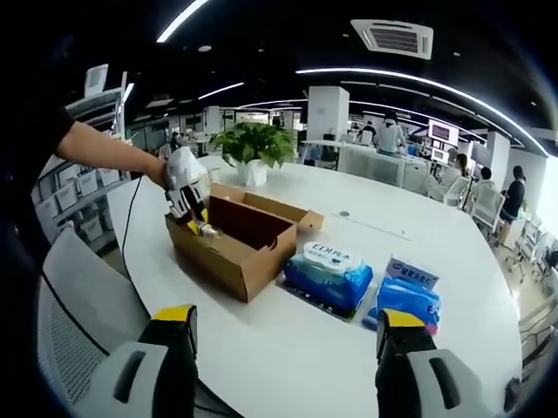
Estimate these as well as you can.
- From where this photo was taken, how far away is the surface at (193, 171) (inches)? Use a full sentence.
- In this image, the depth of the surface at (193, 171) is roughly 11.8 in.
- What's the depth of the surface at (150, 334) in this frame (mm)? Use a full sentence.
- The distance from the camera to the surface at (150, 334) is 61 mm.
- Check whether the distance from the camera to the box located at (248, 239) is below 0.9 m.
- yep
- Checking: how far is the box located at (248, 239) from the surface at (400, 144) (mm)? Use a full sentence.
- Measured in 3D, the distance from the box located at (248, 239) to the surface at (400, 144) is 2832 mm.
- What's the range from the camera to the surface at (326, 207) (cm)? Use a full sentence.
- Looking through the camera, the surface at (326, 207) is about 64.9 cm away.
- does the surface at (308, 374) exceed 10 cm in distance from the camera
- yep
